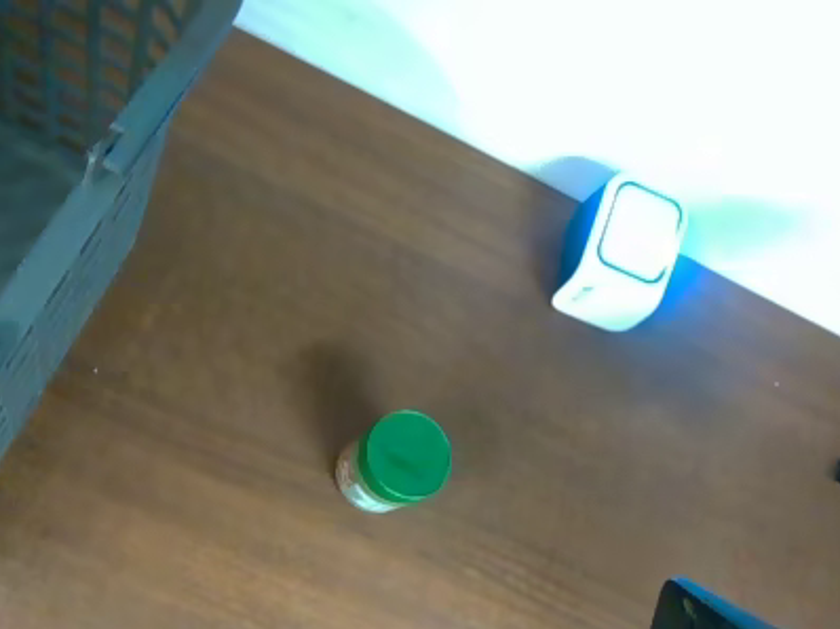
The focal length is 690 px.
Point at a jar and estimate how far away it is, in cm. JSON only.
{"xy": [393, 465], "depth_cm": 49.1}
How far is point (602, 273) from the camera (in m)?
0.64
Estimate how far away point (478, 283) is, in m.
0.67
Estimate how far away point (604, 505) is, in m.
0.64
